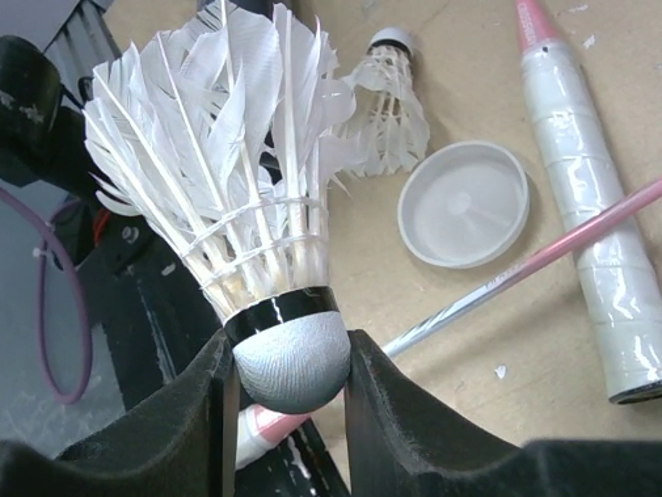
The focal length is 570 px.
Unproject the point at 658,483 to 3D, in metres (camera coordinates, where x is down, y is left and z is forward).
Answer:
(0.014, -0.019, 0.033)

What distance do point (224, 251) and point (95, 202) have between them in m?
0.389

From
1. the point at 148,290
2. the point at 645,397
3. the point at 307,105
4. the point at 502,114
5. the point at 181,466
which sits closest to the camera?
the point at 181,466

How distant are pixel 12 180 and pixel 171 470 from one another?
0.417 metres

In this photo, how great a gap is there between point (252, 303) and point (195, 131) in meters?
0.037

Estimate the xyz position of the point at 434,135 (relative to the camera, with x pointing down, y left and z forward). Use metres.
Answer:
(-0.061, -0.056, 0.320)

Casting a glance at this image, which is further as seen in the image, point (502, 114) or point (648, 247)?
point (502, 114)

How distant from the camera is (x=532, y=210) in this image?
0.275m

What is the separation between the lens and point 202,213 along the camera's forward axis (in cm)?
11.9

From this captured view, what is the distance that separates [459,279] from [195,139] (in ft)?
0.638

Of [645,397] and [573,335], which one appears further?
[573,335]

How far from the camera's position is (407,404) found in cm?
9.2

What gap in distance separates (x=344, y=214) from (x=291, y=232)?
219 millimetres

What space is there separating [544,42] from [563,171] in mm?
67

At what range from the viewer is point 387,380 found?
10.4 centimetres

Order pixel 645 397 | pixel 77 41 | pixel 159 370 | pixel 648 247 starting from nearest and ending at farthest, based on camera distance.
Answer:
pixel 645 397, pixel 648 247, pixel 159 370, pixel 77 41

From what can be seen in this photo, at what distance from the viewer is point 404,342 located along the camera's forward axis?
10.09 inches

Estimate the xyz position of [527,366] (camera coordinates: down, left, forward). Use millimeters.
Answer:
(52, -86, 251)

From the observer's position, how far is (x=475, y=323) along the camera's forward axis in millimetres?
272

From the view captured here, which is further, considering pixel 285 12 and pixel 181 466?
pixel 285 12

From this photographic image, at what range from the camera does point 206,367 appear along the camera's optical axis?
109 millimetres

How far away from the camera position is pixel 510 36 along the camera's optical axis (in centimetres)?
31.3

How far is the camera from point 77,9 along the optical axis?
66.2 cm
